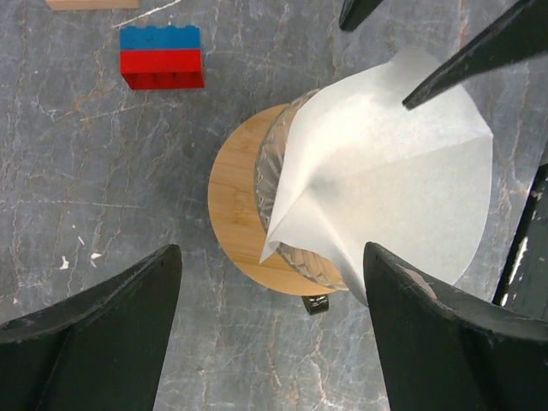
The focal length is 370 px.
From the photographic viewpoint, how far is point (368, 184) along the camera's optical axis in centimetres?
17.1

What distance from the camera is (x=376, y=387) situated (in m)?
0.310

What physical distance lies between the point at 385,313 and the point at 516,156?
1.020ft

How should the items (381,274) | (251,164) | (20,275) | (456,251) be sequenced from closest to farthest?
(381,274) < (456,251) < (251,164) < (20,275)

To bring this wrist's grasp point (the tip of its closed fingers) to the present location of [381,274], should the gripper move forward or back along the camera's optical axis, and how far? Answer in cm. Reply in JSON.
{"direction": "back", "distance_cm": 2.6}

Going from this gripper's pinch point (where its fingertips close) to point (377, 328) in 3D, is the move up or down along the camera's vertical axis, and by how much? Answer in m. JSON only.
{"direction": "down", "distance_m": 0.024}

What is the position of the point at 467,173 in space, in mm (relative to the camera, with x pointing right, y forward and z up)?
(85, 161, 14)

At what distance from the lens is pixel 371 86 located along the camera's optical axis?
15.0 centimetres

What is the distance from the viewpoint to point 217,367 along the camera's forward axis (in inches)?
11.85

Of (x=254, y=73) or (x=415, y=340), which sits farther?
(x=254, y=73)

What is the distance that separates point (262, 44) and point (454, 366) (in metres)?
0.323

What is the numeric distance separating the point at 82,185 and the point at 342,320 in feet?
0.810

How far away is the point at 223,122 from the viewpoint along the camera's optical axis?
1.069ft

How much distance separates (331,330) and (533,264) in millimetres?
196

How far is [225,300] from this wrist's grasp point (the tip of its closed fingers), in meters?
0.174

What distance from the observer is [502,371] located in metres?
0.058

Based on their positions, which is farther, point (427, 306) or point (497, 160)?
point (497, 160)

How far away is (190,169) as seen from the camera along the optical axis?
1.044 feet

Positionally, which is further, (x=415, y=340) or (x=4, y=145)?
(x=4, y=145)

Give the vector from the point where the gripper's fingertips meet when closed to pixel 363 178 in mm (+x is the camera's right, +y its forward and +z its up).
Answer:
(42, 21, 31)

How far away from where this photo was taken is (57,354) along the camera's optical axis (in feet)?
0.213

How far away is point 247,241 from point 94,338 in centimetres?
14.4

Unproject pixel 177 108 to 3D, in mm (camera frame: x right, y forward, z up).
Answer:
(-84, 324, 85)

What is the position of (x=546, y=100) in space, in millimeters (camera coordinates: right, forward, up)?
(266, 357, 102)

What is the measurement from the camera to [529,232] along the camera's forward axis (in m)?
0.338

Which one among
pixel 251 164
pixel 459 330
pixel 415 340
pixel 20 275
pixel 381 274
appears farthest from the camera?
pixel 20 275

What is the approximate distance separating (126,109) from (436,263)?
10.88 inches
